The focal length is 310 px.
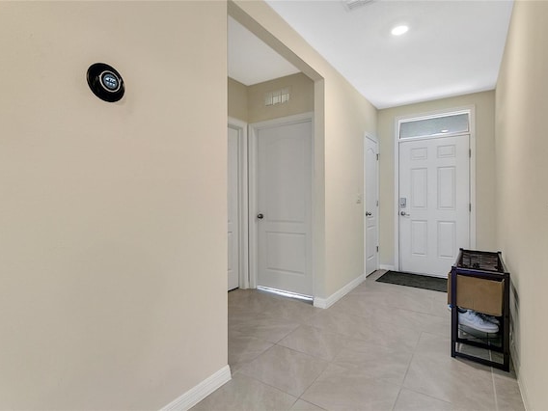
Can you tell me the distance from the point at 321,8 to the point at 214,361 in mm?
2521

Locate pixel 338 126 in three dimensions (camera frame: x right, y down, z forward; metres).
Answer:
(0.71, -0.87, 3.37)

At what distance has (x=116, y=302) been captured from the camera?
1310 mm

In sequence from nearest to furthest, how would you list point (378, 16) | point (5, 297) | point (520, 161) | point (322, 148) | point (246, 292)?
point (5, 297)
point (520, 161)
point (378, 16)
point (322, 148)
point (246, 292)

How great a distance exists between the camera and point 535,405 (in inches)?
56.7

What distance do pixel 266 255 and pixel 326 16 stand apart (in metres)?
2.60

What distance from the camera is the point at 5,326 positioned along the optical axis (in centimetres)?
100

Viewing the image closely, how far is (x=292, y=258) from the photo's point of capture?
3628mm

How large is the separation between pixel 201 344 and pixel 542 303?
1673mm

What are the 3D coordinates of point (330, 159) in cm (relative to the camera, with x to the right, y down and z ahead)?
(59, -48, 318)

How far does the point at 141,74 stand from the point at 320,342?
218 centimetres

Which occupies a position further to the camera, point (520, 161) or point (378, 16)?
point (378, 16)

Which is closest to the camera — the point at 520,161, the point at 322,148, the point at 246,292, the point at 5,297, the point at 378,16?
the point at 5,297

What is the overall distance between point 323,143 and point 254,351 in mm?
1997

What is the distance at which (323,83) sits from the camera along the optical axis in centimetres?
305

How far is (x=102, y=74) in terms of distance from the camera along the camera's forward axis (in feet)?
4.06

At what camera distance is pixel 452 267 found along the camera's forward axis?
2227mm

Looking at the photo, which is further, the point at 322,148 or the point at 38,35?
the point at 322,148

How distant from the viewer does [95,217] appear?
48.7 inches

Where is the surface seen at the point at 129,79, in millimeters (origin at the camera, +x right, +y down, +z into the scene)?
(-642, -560, 1356)

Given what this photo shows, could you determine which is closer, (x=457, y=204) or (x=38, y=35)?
(x=38, y=35)

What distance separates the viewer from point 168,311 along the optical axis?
5.01 ft

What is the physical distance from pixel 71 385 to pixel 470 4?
128 inches
